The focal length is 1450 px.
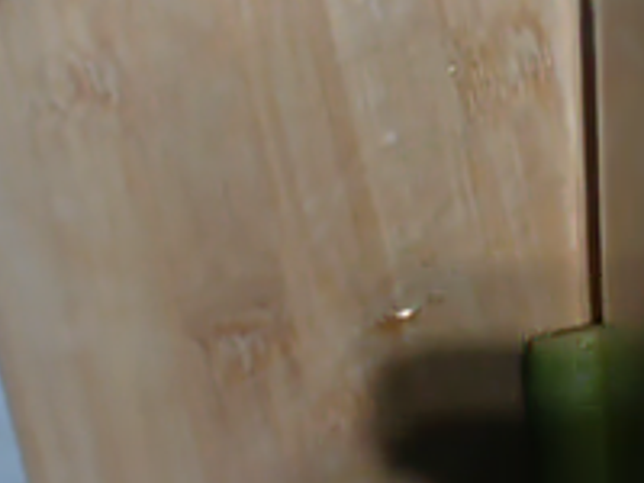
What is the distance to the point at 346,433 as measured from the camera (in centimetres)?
28.2

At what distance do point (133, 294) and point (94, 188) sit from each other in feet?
0.07

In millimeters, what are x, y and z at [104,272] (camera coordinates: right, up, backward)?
(-41, -6, -282)

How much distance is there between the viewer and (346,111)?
0.28 meters

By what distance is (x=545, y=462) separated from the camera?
0.26 m

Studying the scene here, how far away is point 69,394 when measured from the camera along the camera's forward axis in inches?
11.17

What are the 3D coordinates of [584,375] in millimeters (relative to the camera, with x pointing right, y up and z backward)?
(47, -24, -258)

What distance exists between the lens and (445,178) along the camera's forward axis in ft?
0.92

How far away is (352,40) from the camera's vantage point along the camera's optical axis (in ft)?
0.91

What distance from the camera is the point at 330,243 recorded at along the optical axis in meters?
0.28

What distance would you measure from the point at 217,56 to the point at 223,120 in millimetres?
12

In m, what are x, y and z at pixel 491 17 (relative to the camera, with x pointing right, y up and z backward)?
(0.032, 0.042, -0.277)

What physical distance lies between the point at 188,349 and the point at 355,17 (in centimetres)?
7.1

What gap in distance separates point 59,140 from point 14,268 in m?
0.03

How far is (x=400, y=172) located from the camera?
27.9cm

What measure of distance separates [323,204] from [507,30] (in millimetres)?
48

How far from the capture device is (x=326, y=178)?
11.02 inches
